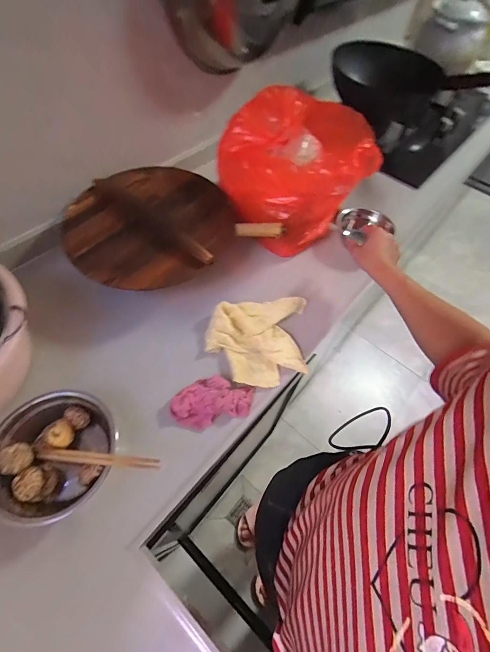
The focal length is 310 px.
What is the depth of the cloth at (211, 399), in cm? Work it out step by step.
Edge pixels: (170, 413), (254, 389)
Real span ≈ 14.7 cm
Span in the image = sqrt((254 - 170)^2 + (413 - 389)^2) = 87 px
Distance = focal length * real span / span in the image = 310 * 14.7 / 87 = 52.4 cm
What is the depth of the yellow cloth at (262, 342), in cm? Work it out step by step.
Edge pixels: (204, 346), (299, 346)
Real span ≈ 18.0 cm
Span in the image = 299 - 204 = 95 px
Distance = focal length * real span / span in the image = 310 * 18.0 / 95 = 58.7 cm
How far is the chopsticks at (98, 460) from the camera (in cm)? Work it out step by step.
Edge pixels: (37, 454), (159, 465)
Real span ≈ 17.2 cm
Span in the image = sqrt((159 - 37)^2 + (465 - 454)^2) = 122 px
Distance = focal length * real span / span in the image = 310 * 17.2 / 122 = 43.7 cm
